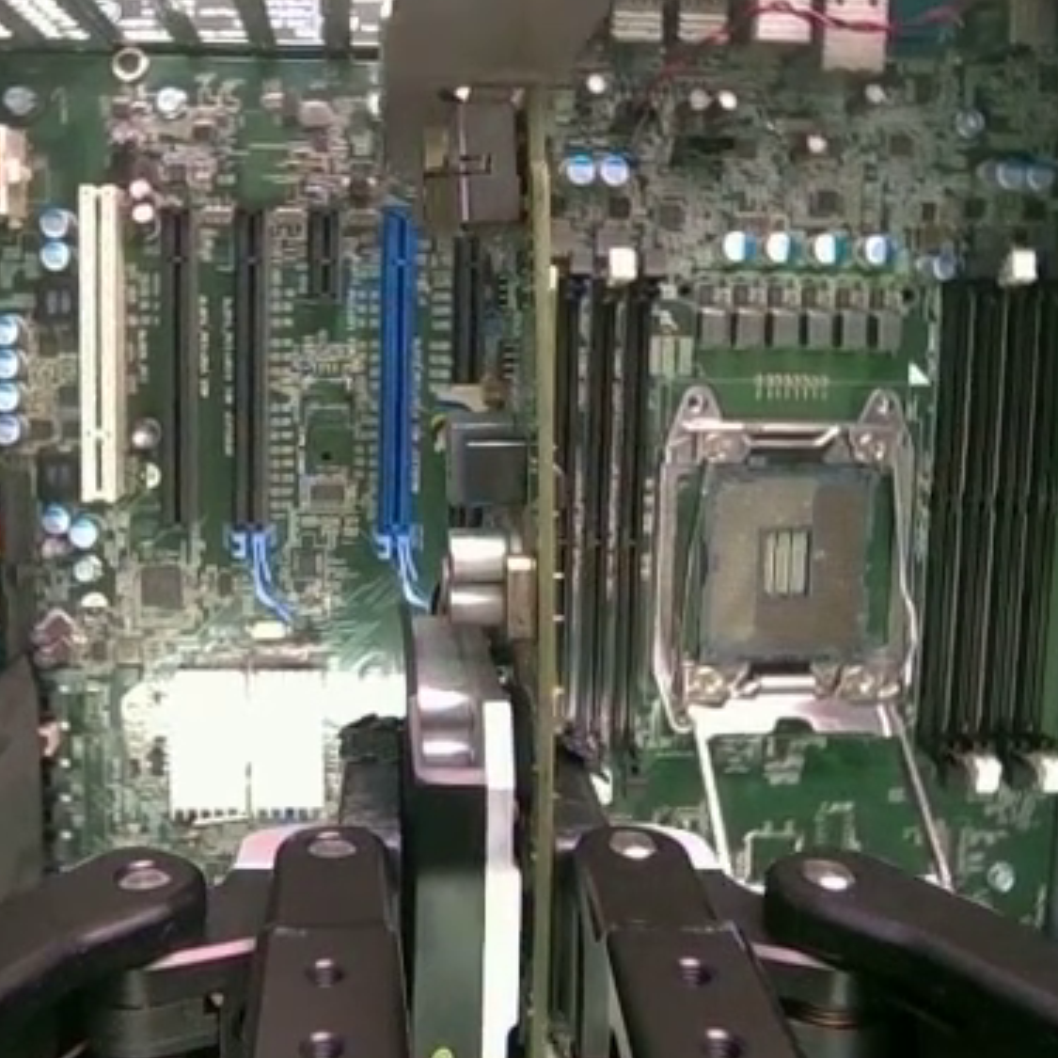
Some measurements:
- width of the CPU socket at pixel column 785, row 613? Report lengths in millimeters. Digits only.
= 74
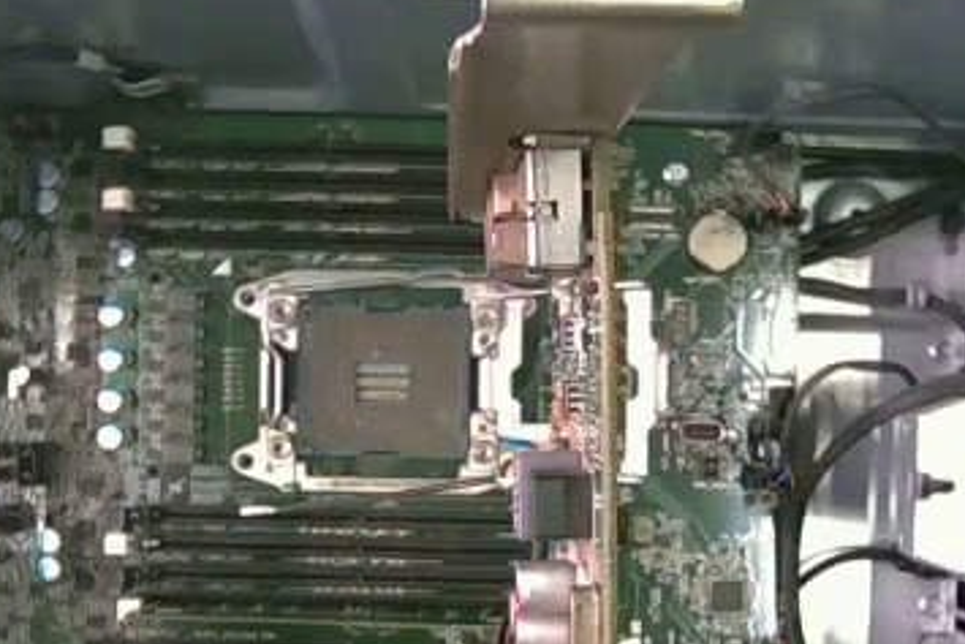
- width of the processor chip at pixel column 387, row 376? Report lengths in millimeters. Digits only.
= 60
